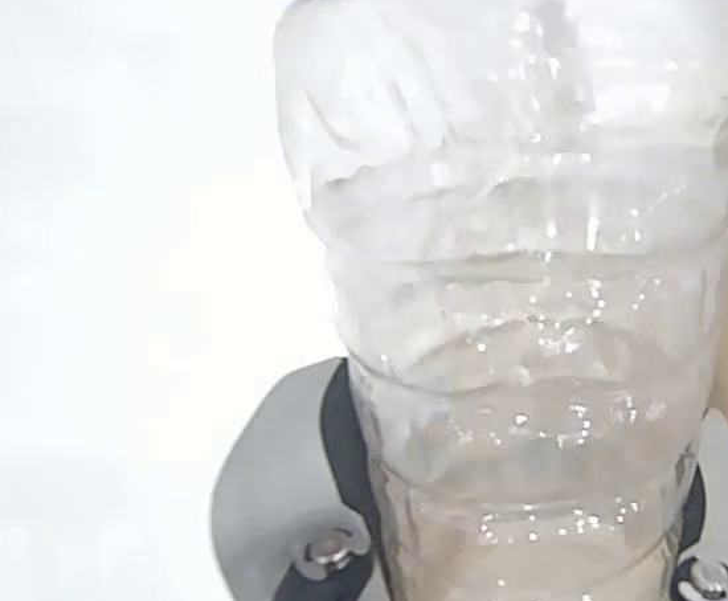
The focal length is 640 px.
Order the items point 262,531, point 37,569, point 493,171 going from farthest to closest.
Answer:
point 37,569, point 262,531, point 493,171

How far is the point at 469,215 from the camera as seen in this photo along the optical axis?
0.276 ft

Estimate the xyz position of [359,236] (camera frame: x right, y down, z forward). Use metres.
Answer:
(0.000, -0.009, 0.092)

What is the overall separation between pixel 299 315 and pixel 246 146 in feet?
0.319

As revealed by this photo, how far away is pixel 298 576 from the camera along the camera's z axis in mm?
88

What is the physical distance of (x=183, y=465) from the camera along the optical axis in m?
0.372

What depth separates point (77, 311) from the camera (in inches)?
15.17

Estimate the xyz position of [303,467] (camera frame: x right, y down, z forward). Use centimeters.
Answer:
(-1.0, 2.7, 10.7)

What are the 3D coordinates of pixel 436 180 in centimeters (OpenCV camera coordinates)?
(0.9, -1.5, 8.4)

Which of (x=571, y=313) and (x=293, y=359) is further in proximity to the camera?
(x=293, y=359)

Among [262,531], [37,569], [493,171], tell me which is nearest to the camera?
[493,171]

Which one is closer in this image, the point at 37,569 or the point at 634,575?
the point at 634,575

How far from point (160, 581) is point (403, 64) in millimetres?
357

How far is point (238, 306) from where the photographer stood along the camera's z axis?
0.383 meters

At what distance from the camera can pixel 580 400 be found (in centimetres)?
8.7

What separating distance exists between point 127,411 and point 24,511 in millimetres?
76

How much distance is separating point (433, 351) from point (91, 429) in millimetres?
331

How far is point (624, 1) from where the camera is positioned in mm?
76

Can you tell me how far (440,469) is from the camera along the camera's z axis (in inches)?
3.80

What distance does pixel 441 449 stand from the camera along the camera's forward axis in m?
0.095

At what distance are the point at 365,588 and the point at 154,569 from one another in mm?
321

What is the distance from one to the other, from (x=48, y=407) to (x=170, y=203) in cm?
12.8

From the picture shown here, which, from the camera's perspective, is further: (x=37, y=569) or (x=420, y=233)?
(x=37, y=569)
